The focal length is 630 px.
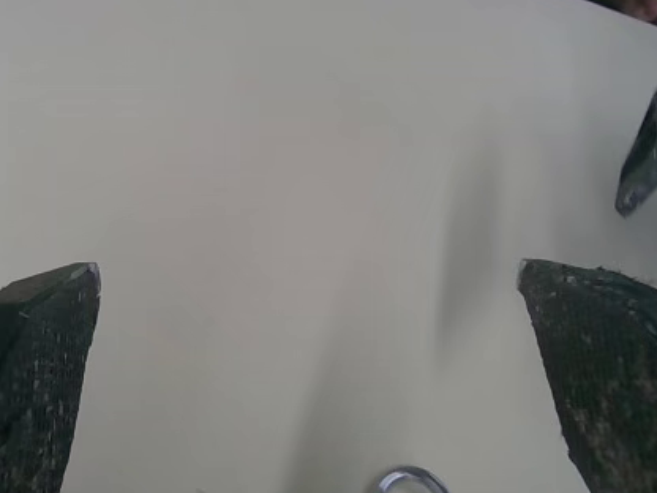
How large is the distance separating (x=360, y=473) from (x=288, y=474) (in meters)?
0.020

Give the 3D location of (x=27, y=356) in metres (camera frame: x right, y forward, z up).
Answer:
(-0.035, 0.069, -0.013)

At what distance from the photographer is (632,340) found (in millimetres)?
78

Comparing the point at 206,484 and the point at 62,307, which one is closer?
the point at 62,307

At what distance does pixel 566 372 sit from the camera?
0.305 feet

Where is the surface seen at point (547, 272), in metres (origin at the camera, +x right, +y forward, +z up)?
(0.034, 0.101, -0.004)

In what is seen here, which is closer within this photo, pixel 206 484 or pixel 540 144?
pixel 206 484

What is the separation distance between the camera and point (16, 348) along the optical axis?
66mm

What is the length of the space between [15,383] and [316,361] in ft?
0.424

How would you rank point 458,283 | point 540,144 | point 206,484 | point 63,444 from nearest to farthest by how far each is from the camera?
point 63,444, point 206,484, point 458,283, point 540,144

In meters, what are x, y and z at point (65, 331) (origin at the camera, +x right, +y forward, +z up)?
(-0.036, 0.083, -0.012)

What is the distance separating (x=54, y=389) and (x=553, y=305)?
0.236 feet

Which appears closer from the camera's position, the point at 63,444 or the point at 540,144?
the point at 63,444

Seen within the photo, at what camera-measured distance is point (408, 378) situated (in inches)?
7.69

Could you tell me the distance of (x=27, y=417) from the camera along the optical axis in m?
0.068

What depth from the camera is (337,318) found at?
0.204m

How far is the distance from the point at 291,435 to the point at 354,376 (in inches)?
1.17

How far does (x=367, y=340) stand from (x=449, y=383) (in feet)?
0.091

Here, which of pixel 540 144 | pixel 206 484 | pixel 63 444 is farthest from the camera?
pixel 540 144

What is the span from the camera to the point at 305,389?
0.595 feet

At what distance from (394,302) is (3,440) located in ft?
0.540

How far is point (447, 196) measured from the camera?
27.1 cm

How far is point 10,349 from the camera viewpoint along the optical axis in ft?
0.213
